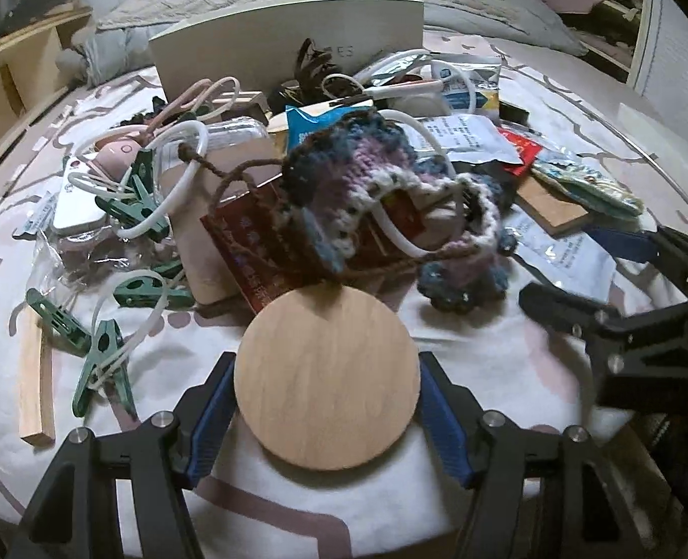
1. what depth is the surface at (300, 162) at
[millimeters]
105 mm
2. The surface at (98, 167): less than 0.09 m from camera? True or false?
False
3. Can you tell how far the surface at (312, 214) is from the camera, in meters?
0.108 m
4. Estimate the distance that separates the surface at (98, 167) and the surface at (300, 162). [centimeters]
16.5 cm
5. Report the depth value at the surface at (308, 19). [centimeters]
23.0 cm
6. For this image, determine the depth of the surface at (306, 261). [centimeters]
11.4 cm
